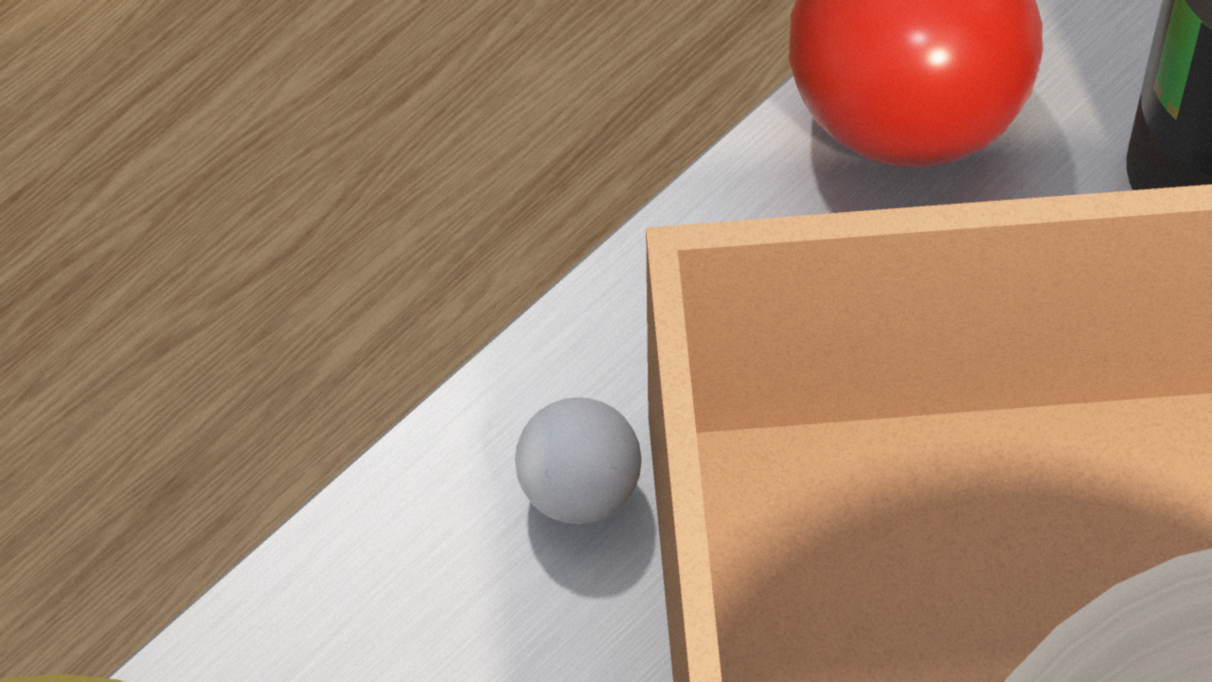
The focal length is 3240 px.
### What's the distance between the spot at (80,611) and the ball at (578,460)?
1.07m.

### What's the depth of the ball at (578,460) in this frame?
1.00m.

### what is distance of the spot at (411,98) to the camera
2.19m.

### Can you estimate how far the spot at (973,467) is from the spot at (278,17)?
1.26m.

### How far is the spot at (693,148) from the spot at (1069,318)?
1.18m.

